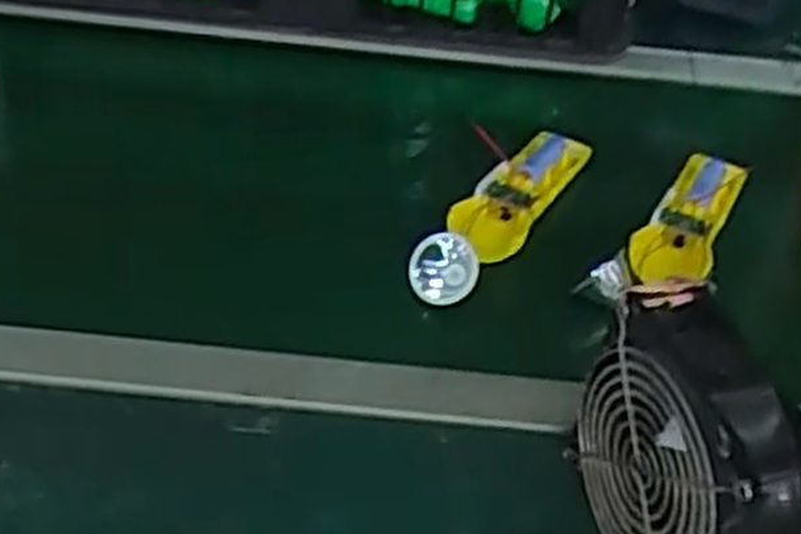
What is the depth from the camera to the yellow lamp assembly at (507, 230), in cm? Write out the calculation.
Edge pixels: (414, 295), (577, 140)
Actual span across the view ≈ 15.5 cm
Span in the image = √((577 - 414)² + (295 - 140)²) = 225 px
Focal length ≈ 1010 px
Depth = focal length · actual span / span in the image = 1010 · 15.5 / 225 = 69.6 cm
